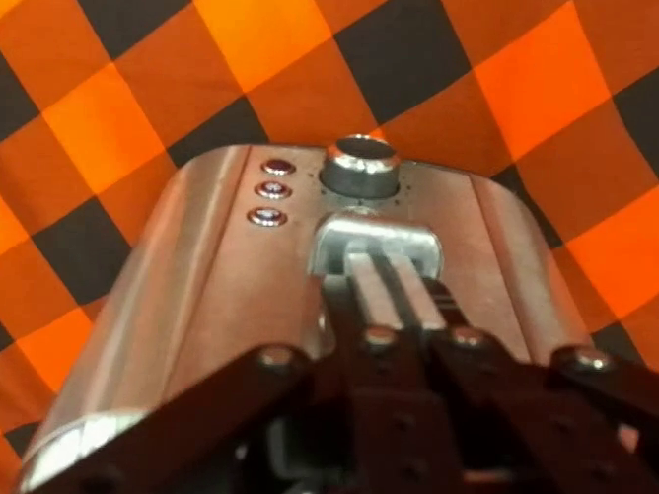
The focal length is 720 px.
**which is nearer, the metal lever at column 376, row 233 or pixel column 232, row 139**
The metal lever at column 376, row 233.

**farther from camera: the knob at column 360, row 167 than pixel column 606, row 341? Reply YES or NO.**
NO.

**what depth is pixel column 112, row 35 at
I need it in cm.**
27.5 centimetres.

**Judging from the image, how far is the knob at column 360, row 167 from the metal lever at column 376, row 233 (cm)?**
4.7 centimetres.

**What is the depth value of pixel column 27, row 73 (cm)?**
28.2 centimetres.

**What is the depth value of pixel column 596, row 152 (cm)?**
28.4 centimetres.

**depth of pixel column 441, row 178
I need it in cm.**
25.1 centimetres.

